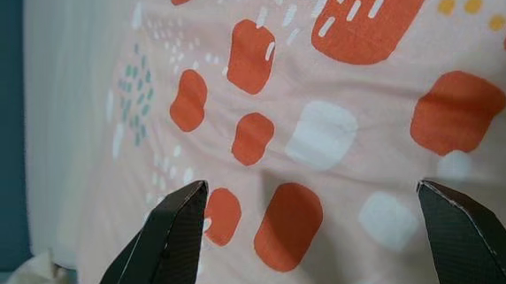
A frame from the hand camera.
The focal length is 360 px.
Sanity check: how long is the orange patches seen at (292, 221) really?
A. 36 millimetres
B. 73 millimetres

A

The orange patches seen at (292, 221) is how far from the camera?
A. 141 millimetres
B. 282 millimetres

A

